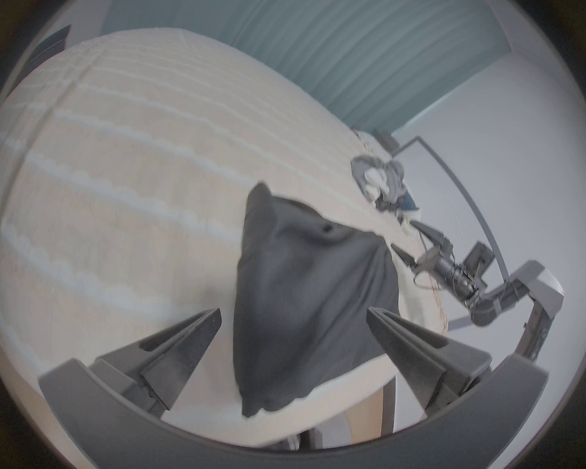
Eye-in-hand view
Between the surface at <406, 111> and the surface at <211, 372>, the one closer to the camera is the surface at <211, 372>.
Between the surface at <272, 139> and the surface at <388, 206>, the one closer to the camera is the surface at <272, 139>.
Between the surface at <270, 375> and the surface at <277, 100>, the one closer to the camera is the surface at <270, 375>.
